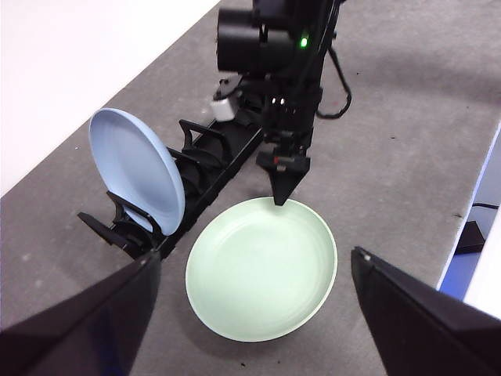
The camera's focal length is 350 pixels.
(1) how wide would u say the green plate at (262,270) is
Report lengths in inches. Tell me briefly.
Solution: It measures about 7.8 inches.
(2) Which is the far one, the blue plate at (134,168) or the green plate at (262,270)? Tell me briefly.
Solution: The blue plate, I'd say.
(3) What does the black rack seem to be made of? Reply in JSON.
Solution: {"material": "plastic or coated metal"}
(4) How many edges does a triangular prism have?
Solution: A triangular prism has nine edges.
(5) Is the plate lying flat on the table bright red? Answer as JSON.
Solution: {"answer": "no", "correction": "the plate lying flat is pale green"}
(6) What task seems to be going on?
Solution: A robot seems to be putting plates into a rack.
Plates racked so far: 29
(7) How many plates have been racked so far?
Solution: 29 plates
